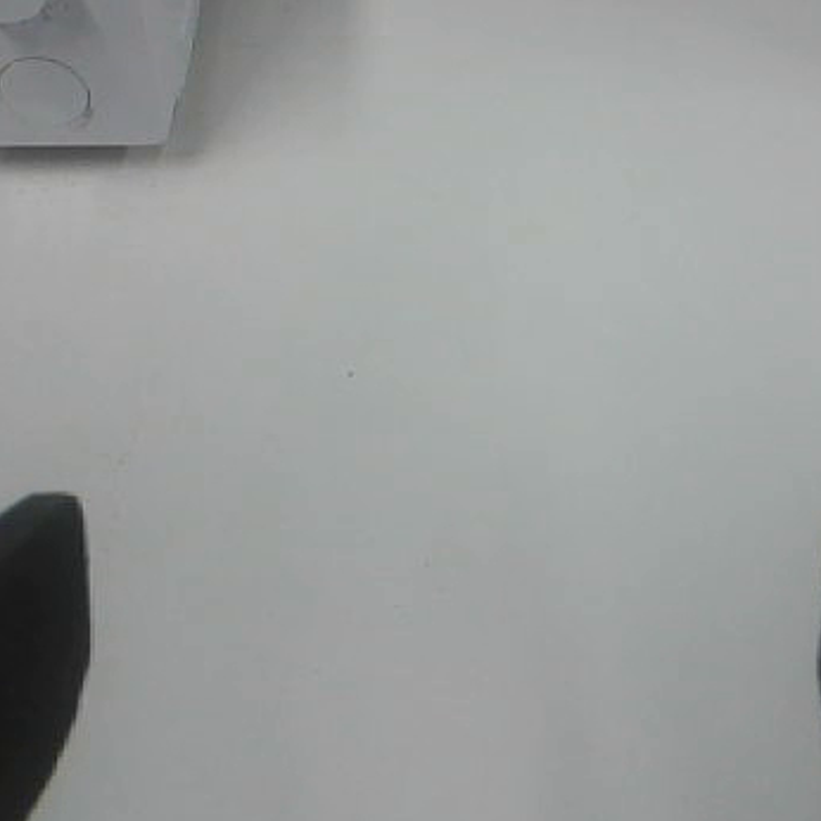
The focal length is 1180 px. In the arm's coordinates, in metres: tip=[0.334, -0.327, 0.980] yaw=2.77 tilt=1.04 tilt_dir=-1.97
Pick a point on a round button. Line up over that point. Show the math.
Round button: at (46, 93)
Spot straight below the gripper: below the picture
Offset right in the picture ≈ -0.157 m
Offset up in the picture ≈ 0.314 m
Picture right, in the arm's axes = (cos(yaw), sin(yaw)) = (cos(2.77), sin(2.77)) = (-0.932, 0.363)
Picture up, in the arm's axes = (-sin(yaw), cos(yaw)) = (-0.363, -0.932)
Move = offset right × picture right + offset up × picture up = -0.157 × (-0.932, 0.363) + 0.314 × (-0.363, -0.932) = (0.032, -0.350) m
New position = tip + move = (0.334, -0.327) + (0.032, -0.350) = (0.366, -0.677) m
Length of the move = √(0.032² + (-0.350)²) = 0.351 m
Lined up before the move (within 0.02 m)? 0.351 ≥ 0.02, so no
